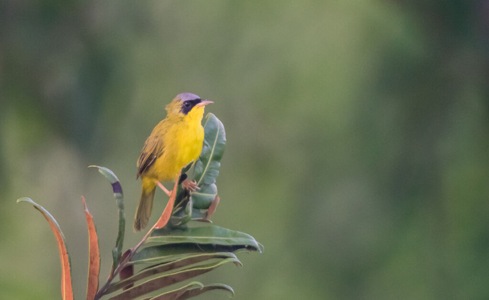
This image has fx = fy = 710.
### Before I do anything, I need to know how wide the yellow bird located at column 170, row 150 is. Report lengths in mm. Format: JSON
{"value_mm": 44}

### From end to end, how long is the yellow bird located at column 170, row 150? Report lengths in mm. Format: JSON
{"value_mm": 123}

